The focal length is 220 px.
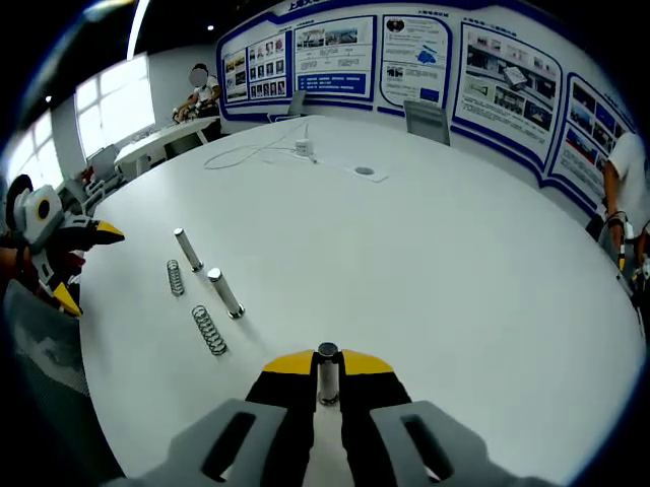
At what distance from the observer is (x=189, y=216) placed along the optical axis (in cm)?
30.7

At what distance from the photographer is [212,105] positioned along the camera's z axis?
1805mm

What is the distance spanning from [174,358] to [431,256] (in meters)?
0.306

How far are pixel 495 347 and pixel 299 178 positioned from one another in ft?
1.343

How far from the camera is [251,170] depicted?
0.433 meters

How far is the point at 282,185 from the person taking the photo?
1.224ft

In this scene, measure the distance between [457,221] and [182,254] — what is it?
0.419 m

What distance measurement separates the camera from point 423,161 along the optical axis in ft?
1.679

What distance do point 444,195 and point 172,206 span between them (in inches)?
21.35

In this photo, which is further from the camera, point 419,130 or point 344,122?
point 419,130

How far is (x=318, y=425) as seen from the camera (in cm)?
11.8

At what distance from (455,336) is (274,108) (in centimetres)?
353.9

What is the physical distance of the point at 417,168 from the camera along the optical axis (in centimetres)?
46.5

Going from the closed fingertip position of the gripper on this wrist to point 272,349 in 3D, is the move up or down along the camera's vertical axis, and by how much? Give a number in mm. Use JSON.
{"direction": "down", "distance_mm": 21}

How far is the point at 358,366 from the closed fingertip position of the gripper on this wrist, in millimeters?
38

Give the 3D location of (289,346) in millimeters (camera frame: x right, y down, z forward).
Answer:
(-33, 80, 166)

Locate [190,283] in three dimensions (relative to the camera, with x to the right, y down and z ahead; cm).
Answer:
(-15.9, 3.6, 20.8)

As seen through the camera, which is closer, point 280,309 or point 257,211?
point 280,309

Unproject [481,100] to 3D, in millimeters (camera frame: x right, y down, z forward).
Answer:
(1278, -1267, 1106)

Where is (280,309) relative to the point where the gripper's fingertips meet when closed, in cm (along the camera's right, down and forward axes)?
(-4.9, -0.7, 6.7)

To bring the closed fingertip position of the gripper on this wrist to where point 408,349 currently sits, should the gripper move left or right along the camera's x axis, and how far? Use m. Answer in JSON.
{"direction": "right", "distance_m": 0.065}

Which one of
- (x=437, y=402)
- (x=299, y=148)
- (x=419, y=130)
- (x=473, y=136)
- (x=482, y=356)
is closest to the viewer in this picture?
(x=437, y=402)

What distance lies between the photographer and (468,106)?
48.11 inches

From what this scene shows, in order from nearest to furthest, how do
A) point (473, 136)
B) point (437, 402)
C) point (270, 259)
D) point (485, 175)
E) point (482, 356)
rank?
point (437, 402)
point (482, 356)
point (270, 259)
point (485, 175)
point (473, 136)

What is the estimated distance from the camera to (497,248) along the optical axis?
263 mm

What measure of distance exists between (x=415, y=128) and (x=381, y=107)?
1.016 metres

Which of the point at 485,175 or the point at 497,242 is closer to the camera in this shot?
the point at 497,242
